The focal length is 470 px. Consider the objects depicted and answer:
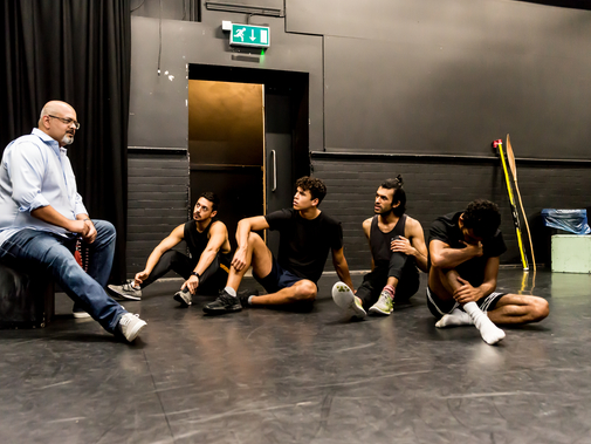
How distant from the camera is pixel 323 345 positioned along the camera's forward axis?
2.19 m

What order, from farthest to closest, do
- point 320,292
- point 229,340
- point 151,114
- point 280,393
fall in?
point 151,114, point 320,292, point 229,340, point 280,393

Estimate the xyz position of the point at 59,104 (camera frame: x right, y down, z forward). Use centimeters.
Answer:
(-134, -66, 259)

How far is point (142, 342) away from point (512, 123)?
17.8 feet

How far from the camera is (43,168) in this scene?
7.97 feet

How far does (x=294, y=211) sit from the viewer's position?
3.24m

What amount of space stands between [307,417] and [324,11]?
494 centimetres

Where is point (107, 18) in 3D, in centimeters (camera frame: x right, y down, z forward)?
(-182, -197, 444)

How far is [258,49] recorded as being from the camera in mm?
5099

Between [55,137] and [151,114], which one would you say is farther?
[151,114]

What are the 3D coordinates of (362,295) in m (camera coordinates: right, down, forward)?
(0.42, 0.46, 2.95)

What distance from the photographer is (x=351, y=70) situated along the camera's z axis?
539 cm

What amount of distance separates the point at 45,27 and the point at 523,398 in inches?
186

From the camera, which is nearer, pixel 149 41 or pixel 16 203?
pixel 16 203

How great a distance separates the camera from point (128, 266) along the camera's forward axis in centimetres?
465

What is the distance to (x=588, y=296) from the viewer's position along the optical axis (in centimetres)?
367

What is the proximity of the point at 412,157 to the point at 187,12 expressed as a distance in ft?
9.92

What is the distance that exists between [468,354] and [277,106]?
4.10m

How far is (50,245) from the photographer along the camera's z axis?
2354 millimetres

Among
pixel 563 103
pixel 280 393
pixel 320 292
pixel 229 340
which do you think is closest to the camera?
pixel 280 393

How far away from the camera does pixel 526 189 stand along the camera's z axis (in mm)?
6086

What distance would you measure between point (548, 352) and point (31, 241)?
253cm

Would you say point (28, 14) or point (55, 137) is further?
point (28, 14)
